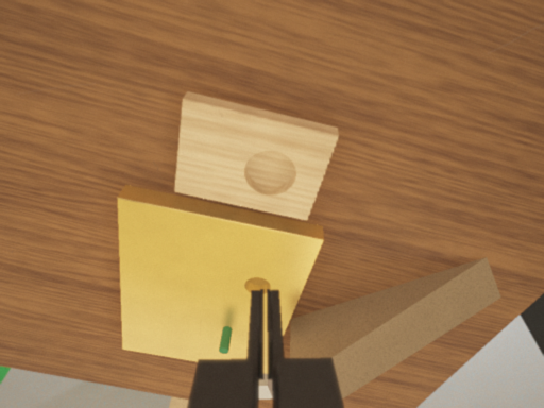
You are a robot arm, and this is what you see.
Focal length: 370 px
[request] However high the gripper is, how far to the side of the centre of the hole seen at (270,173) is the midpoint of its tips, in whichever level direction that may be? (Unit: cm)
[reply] Roughly 0.3 centimetres.
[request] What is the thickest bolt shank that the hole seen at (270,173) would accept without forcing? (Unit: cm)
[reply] Roughly 2.7 centimetres.
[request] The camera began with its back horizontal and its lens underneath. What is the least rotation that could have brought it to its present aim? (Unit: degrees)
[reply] Roughly 37 degrees.
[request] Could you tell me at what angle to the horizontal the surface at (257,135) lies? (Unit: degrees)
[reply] Roughly 0 degrees.
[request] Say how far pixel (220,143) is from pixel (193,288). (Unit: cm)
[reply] Roughly 10.9 centimetres.
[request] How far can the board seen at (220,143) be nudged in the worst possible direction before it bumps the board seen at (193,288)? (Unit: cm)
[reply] Roughly 0.9 centimetres.
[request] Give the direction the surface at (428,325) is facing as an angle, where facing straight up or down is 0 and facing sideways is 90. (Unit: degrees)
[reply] Roughly 20 degrees.
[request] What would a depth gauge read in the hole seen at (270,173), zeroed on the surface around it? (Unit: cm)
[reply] Roughly 0.8 centimetres.
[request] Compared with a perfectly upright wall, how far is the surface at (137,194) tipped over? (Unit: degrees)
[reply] Roughly 0 degrees.
